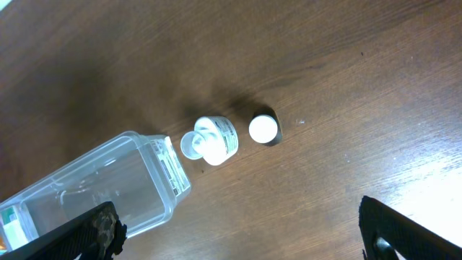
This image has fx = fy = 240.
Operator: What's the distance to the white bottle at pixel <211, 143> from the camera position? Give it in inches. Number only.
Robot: 10.8
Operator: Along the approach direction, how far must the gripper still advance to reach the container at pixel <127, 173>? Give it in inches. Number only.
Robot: 11.2
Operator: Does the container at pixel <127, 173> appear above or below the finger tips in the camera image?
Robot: Above.
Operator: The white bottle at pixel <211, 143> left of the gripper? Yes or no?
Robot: Yes.
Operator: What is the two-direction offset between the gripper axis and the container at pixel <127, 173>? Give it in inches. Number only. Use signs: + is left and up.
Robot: [7.4, -7.2]
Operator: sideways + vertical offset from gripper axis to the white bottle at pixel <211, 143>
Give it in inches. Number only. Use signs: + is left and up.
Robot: [0.9, -2.3]
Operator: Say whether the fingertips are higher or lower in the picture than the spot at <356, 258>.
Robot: Higher.
